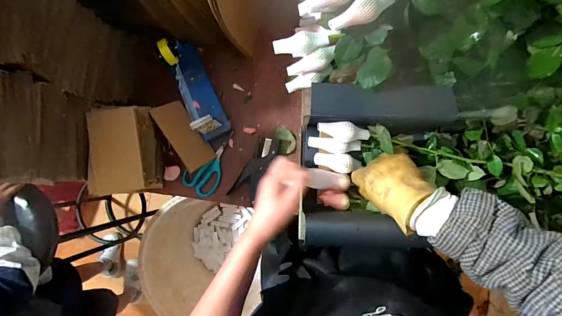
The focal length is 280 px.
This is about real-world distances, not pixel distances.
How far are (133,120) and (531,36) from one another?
2.084ft

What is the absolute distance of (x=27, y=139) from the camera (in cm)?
38.1

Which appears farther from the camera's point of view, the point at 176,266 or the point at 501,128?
the point at 176,266

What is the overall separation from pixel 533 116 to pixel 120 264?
1.678 m

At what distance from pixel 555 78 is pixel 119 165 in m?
0.764

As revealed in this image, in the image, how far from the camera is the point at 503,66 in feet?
1.539

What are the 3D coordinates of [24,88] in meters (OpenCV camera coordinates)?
(-0.343, -0.093, 0.381)

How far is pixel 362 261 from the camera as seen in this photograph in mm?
437

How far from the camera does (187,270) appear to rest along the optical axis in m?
1.359

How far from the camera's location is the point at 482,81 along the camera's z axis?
0.487 m

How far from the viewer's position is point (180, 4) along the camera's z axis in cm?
48.7

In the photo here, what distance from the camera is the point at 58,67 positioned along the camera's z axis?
1.377 feet

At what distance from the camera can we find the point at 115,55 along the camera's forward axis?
0.545 meters

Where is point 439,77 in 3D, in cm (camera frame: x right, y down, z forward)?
(27.1, -13.7, 48.5)

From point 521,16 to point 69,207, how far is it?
1.717 meters

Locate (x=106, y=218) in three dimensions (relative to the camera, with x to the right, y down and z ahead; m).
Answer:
(-0.905, 0.315, 1.481)

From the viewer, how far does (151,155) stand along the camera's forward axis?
533 millimetres

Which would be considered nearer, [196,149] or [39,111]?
[39,111]

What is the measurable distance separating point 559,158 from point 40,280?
1.182 metres

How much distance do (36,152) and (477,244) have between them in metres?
0.573

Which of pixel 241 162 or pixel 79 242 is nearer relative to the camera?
pixel 241 162

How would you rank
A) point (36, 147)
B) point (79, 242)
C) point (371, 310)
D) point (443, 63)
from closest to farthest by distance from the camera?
point (371, 310) < point (36, 147) < point (443, 63) < point (79, 242)

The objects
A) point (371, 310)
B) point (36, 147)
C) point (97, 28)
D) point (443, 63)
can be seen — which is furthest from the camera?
point (97, 28)
